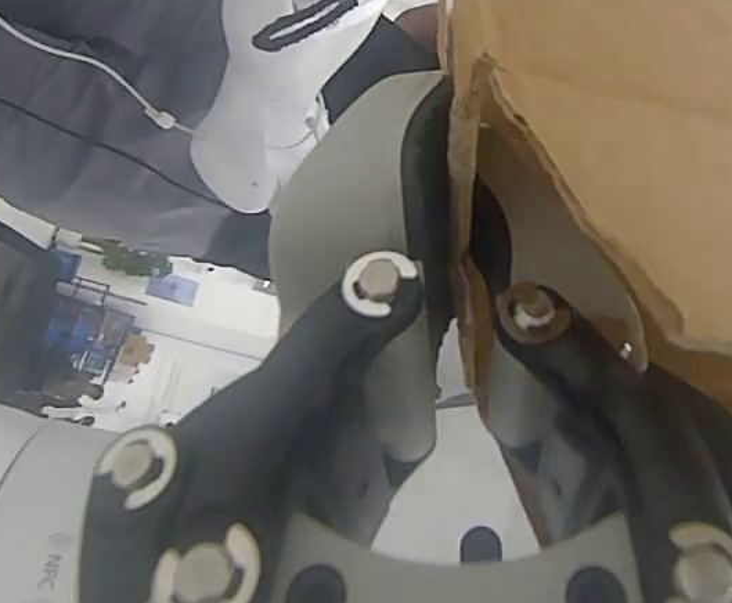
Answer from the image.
1. Estimate the distance from the camera to the surface at x=10, y=165. Tell me briefly.
The surface at x=10, y=165 sits 78.0 centimetres from the camera.
2. Distance of the surface at x=105, y=208 from the lens? Tell me briefly.
The surface at x=105, y=208 sits 83.2 centimetres from the camera.
3. Could you work out the distance between the surface at x=104, y=58 and the surface at x=583, y=98? Use a full sentence.
The segment joining the surface at x=104, y=58 and the surface at x=583, y=98 has a length of 82.8 centimetres.
4. Assess if the surface at x=32, y=152 is at a larger distance from the camera than the surface at x=583, y=98.
yes
5. the surface at x=104, y=58 further from lens than the surface at x=288, y=505
yes
6. Not the pixel distance, the real one: how far is the surface at x=32, y=152 from the surface at x=10, y=165? Use a full sentence.
The distance from the surface at x=32, y=152 to the surface at x=10, y=165 is 3.0 centimetres.
7. Estimate how far from the lens the surface at x=604, y=564 is. Use a full sentence.
As far as I can tell, the surface at x=604, y=564 is 6.7 centimetres from the camera.
